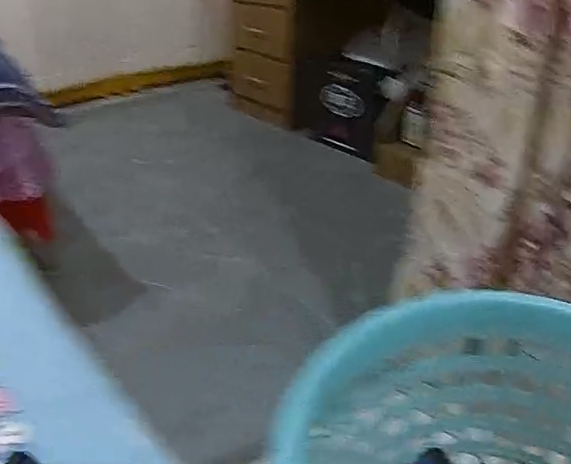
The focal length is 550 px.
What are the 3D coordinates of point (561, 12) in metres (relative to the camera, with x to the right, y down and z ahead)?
(0.369, -0.302, 0.624)

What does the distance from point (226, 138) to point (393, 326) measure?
176.1cm

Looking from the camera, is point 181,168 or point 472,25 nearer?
point 472,25

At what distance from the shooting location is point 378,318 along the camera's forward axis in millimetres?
271

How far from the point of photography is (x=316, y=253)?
131.2cm

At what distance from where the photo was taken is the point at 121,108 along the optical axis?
7.519ft

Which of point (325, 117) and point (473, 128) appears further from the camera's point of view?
point (325, 117)

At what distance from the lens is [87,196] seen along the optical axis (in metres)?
1.528

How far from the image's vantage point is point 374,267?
1.281m

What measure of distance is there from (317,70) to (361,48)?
181mm

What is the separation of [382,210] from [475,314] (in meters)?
1.263

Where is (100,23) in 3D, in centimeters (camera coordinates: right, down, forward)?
(-80.3, -97.5, 228.3)

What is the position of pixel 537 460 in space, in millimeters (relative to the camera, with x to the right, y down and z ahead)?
(174, 145, 319)

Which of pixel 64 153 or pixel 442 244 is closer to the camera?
pixel 442 244

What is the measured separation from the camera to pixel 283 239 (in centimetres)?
136.1

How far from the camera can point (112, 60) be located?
2396 mm

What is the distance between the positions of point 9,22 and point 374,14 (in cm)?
148.0

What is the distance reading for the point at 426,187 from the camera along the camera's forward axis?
2.371 ft

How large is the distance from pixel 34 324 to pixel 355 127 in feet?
5.467

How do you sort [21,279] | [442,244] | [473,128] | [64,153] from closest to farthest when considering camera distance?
[21,279], [473,128], [442,244], [64,153]

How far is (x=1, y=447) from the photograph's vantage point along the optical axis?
0.659ft

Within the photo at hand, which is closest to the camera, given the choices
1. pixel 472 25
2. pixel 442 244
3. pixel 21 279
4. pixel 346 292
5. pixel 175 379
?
pixel 21 279

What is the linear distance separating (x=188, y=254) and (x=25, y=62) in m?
1.471
